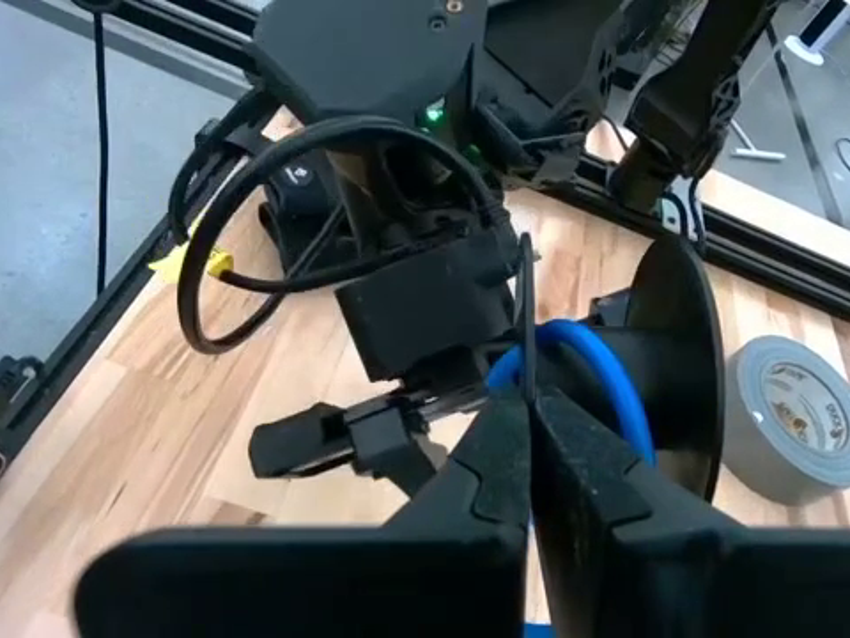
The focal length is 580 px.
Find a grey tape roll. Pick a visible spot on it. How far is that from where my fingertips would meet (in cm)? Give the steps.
Where the fingertips would meet: pixel (528, 414), depth ≈ 10.9 cm
Grey tape roll: pixel (799, 445), depth ≈ 43.7 cm
Forward = object depth - fingertip depth = 43.7 - 10.9 = 32.8 cm
Right of the fingertips ≈ 24.0 cm
Down from the fingertips ≈ 8.0 cm
Total distance = √(forward² + right² + down²) = √(32.8² + 24.0² + 8.0²) = 41.4 cm
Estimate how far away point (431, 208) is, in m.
0.215
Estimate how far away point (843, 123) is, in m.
3.030
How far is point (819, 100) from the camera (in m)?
3.094
